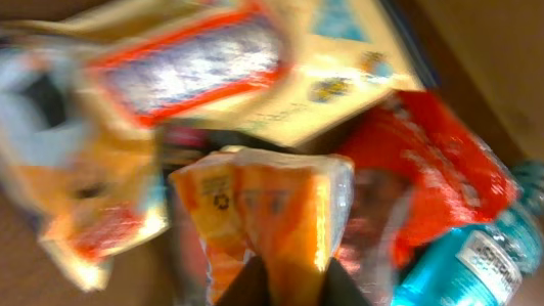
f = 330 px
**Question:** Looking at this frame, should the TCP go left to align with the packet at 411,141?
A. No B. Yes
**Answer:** A

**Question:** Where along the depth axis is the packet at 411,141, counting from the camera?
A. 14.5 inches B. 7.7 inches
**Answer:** B

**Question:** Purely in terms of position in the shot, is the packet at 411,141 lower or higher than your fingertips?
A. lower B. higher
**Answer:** B

